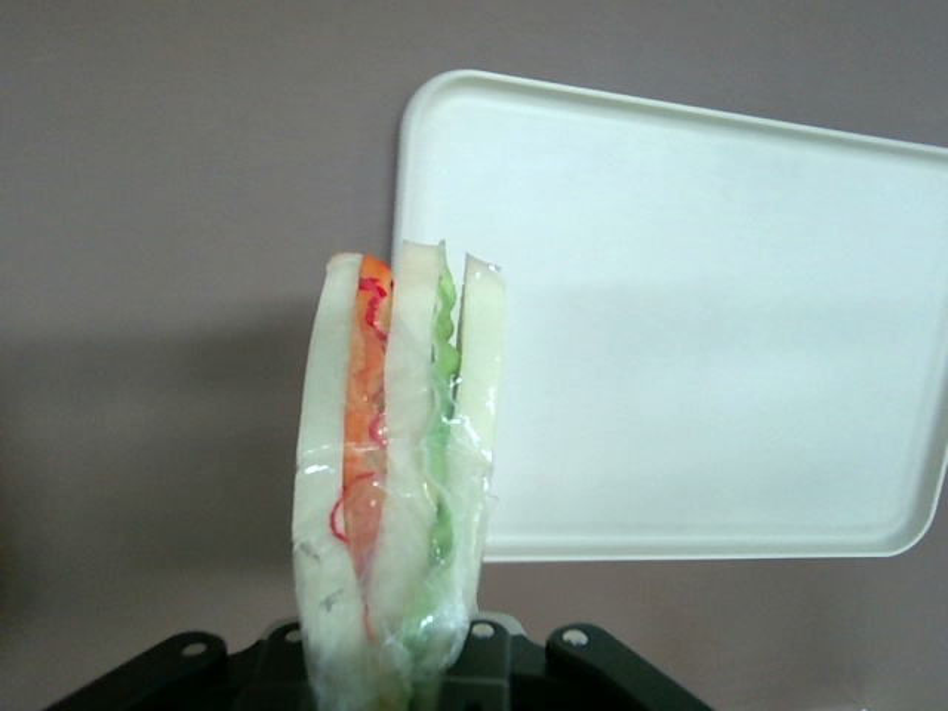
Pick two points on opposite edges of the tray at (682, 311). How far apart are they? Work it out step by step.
Physical size ≈ 27.4 cm
Opposite edges: (670, 104), (670, 559)
Apparent size = 559 - 104 = 455 px
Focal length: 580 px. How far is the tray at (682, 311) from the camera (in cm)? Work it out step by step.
Distance from the camera = focal length × physical size / apparent size = 580 × 27.4 / 455 = 34.9 cm
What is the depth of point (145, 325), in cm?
28.9
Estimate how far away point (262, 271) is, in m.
0.296
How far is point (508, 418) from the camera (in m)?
0.328
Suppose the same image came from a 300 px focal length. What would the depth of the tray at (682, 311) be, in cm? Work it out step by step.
Distance from the camera = focal length × physical size / apparent size = 300 × 27.4 / 455 = 18.1 cm
